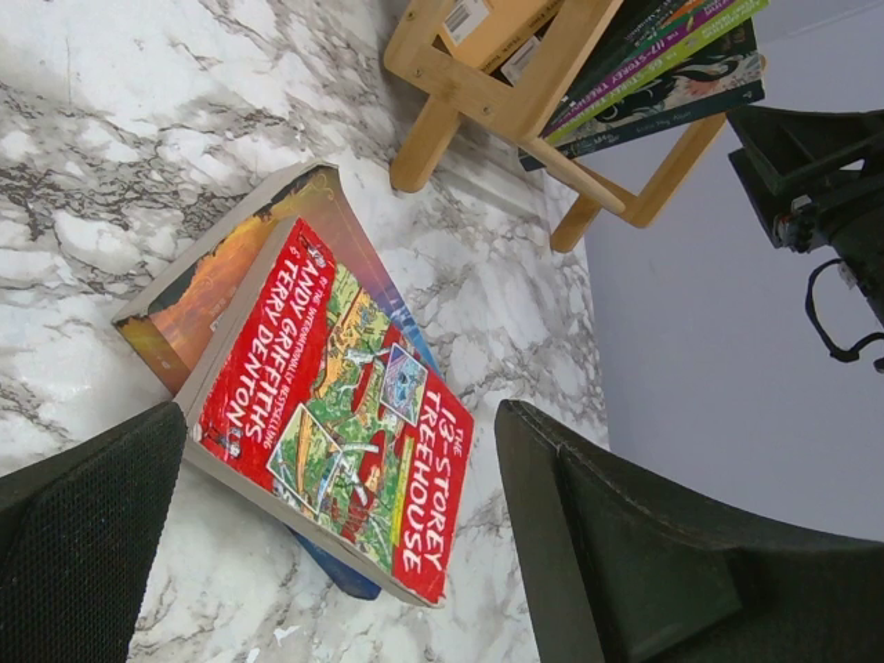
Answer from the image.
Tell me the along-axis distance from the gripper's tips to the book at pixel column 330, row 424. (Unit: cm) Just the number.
7.8

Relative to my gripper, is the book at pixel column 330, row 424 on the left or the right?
left

